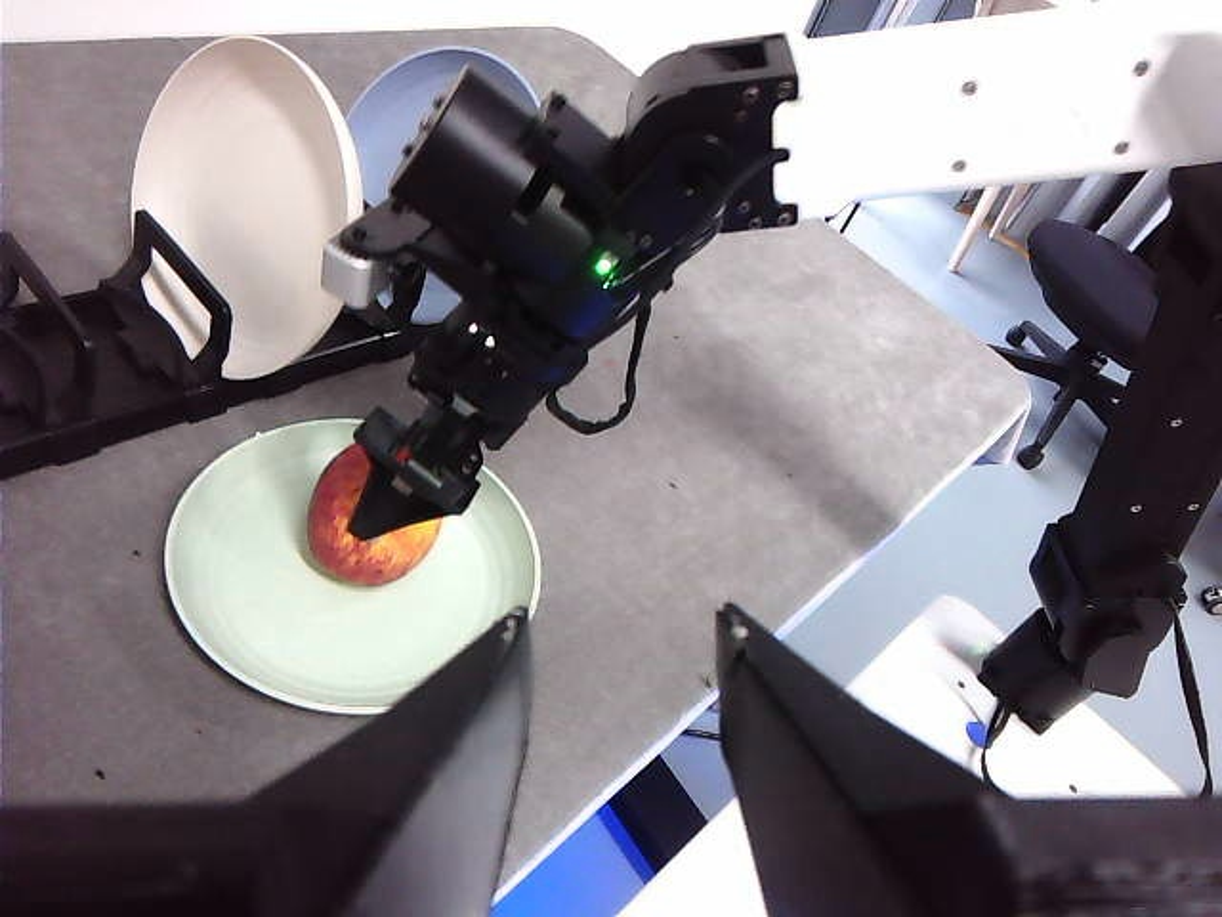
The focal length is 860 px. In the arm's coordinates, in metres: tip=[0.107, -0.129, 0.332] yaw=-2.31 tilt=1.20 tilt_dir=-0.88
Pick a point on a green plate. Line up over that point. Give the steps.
Green plate: pixel (251, 595)
Going straight down, the gripper lands: below the image
Offset right in the image ≈ -0.102 m
Offset up in the image ≈ 0.219 m
Image right, in the arm's axes = (cos(yaw), sin(yaw)) = (cos(-2.31), sin(-2.31)) = (-0.674, -0.739)
Image up, in the arm's axes = (-sin(yaw), cos(yaw)) = (0.739, -0.674)
Move = offset right × image right + offset up × image up = -0.102 × (-0.674, -0.739) + 0.219 × (0.739, -0.674) = (0.231, -0.072) m
New position = tip + move = (0.107, -0.129) + (0.231, -0.072) = (0.338, -0.201) m
Distance to move = √(0.231² + (-0.072)²) = 0.242 m
Lined up already (within 0.02 m)? 0.242 ≥ 0.02, so no
